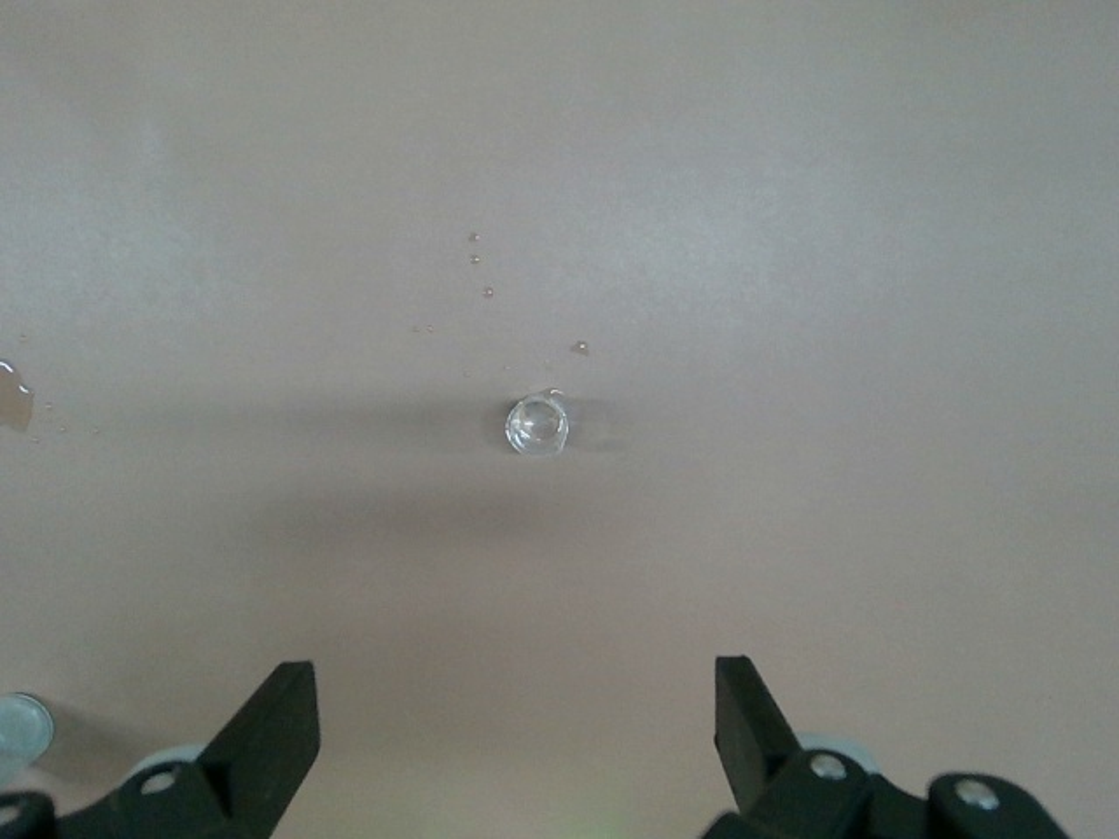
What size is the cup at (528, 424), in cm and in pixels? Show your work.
True span ≈ 5.7 cm
Endpoints: (506, 424), (569, 424)
Apparent span = 569 - 506 = 63 px
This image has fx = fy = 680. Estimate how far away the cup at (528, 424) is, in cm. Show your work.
Distance from the camera = focal length * true span / apparent span = 680 * 5.7 / 63 = 61.5 cm
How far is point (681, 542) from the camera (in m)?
0.634
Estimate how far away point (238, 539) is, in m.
0.644
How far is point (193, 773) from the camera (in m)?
0.109
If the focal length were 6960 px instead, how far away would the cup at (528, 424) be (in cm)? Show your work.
Distance from the camera = focal length * true span / apparent span = 6960 * 5.7 / 63 = 629.7 cm
